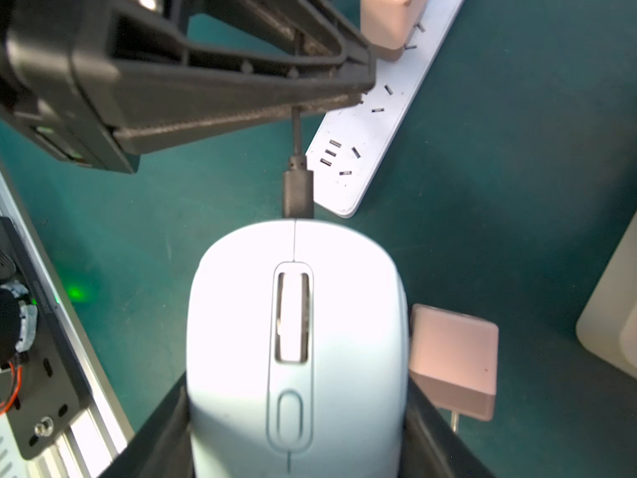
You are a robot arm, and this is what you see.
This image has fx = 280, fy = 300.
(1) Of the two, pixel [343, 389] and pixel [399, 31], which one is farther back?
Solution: pixel [399, 31]
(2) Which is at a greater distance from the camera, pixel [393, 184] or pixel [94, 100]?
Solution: pixel [393, 184]
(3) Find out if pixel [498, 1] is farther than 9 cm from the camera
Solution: Yes.
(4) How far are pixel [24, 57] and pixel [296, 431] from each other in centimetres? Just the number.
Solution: 9.9
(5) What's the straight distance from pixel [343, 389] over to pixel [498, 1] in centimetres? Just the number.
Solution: 25.3
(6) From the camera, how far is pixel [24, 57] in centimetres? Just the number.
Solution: 5.3
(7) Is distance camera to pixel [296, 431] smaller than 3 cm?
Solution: No.
